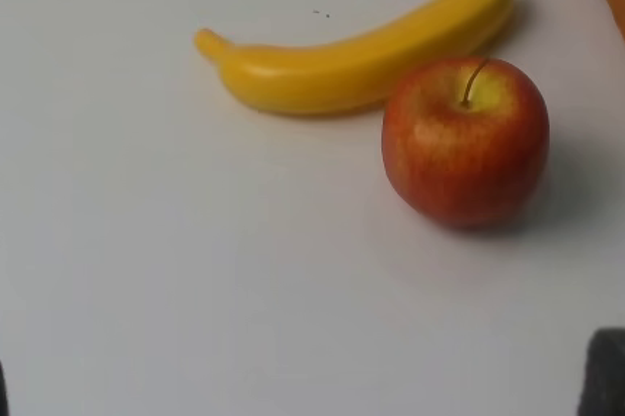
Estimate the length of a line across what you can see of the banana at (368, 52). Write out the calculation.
Real span ≈ 16.8 cm
Edges: (222, 80), (502, 28)
Span in the image = √((502 - 222)² + (80 - 28)²) = 285 px
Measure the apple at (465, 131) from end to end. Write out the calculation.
Real span ≈ 8.1 cm
Edges: (465, 58), (465, 226)
Span in the image = 226 - 58 = 168 px
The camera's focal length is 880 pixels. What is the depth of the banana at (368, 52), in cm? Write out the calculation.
Distance from the camera = focal length · real span / span in the image = 880 · 16.8 / 285 = 51.9 cm
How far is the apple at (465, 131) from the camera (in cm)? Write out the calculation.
Distance from the camera = focal length · real span / span in the image = 880 · 8.1 / 168 = 42.4 cm
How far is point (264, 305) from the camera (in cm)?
42.0
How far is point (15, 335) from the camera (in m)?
0.416
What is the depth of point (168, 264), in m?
0.438
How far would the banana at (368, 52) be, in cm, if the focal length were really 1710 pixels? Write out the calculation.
Distance from the camera = focal length · real span / span in the image = 1710 · 16.8 / 285 = 100.8 cm
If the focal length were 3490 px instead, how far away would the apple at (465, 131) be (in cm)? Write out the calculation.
Distance from the camera = focal length · real span / span in the image = 3490 · 8.1 / 168 = 168.3 cm
